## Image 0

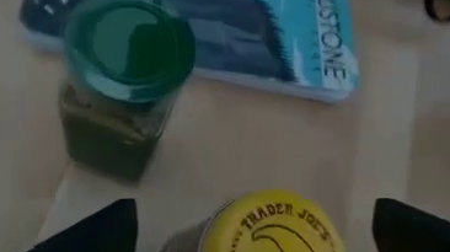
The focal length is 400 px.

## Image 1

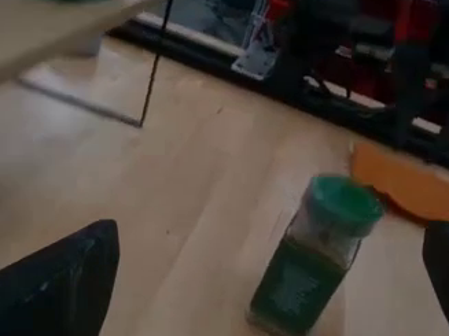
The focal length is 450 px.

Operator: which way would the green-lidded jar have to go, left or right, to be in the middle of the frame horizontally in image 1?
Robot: Left
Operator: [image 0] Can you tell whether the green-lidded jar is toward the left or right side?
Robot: Left
